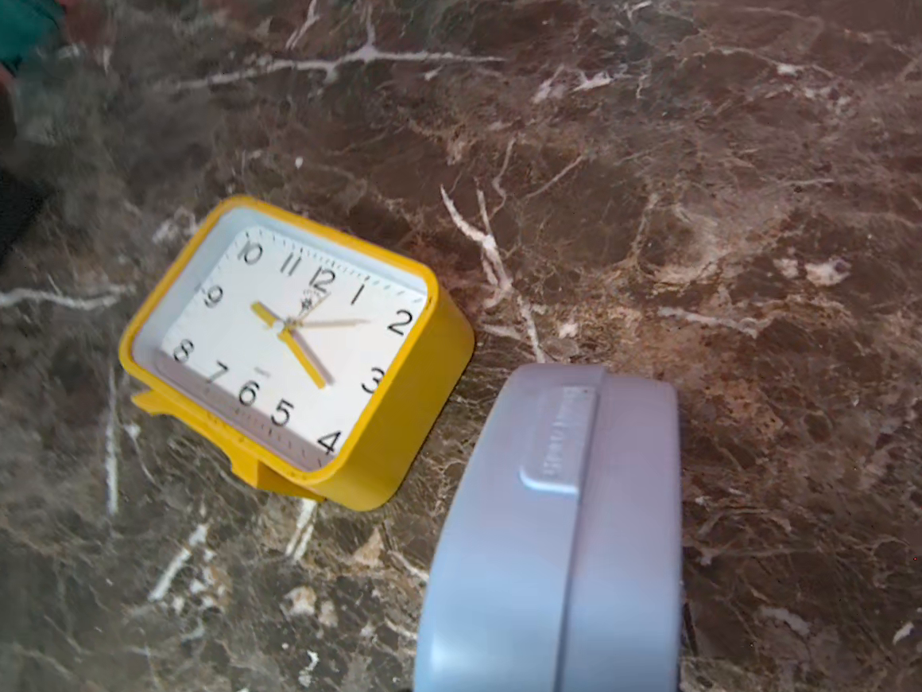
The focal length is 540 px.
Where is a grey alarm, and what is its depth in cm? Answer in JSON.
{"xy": [543, 620], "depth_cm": 7.4}
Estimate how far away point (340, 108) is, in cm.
33.7
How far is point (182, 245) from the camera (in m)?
0.330
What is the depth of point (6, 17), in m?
0.481
